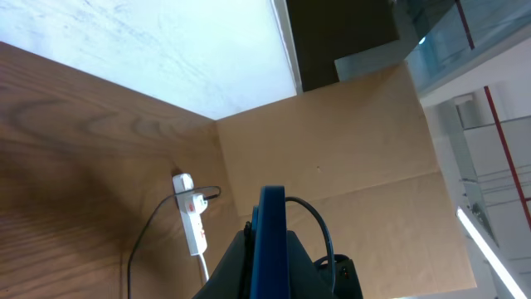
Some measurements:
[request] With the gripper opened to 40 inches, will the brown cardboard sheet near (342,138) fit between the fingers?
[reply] Yep.
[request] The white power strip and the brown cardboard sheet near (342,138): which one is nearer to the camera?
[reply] white power strip
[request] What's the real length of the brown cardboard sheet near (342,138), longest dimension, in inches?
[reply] 29.4
